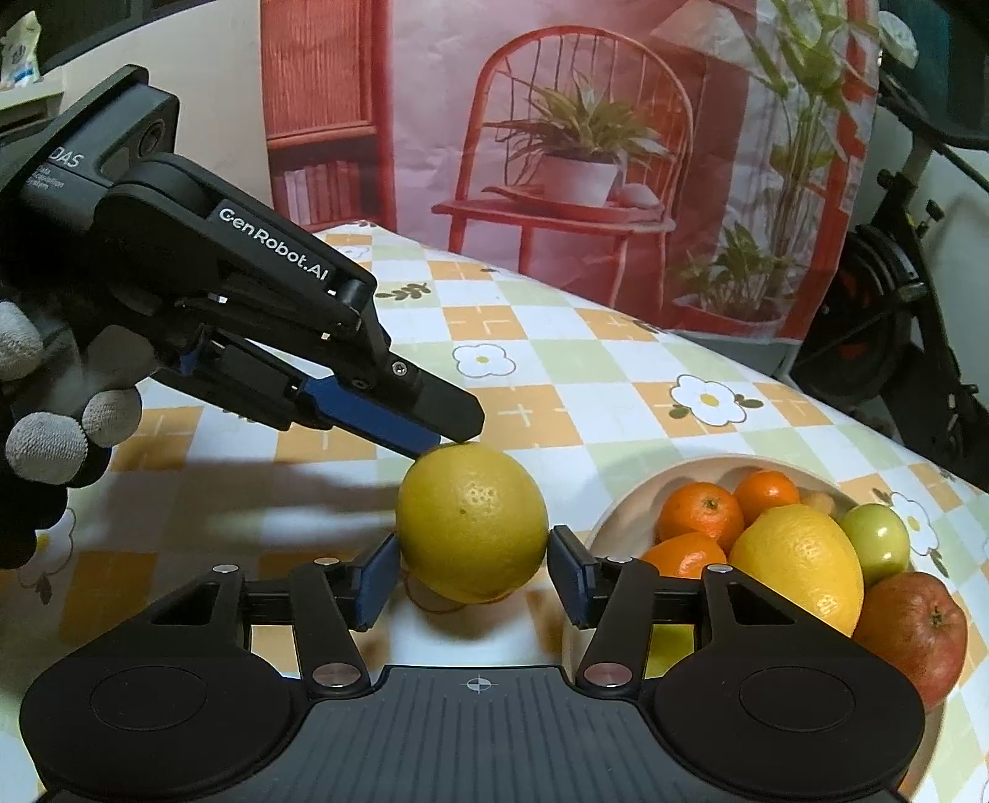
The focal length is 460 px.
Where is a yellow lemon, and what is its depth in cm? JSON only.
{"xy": [471, 522], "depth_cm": 12.3}
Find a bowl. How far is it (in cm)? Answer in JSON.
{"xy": [623, 533], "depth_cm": 18.0}
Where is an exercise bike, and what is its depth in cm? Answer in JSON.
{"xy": [860, 353], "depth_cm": 85.5}
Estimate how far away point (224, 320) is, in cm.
12.3
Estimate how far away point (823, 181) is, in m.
0.683
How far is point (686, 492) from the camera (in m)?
0.179
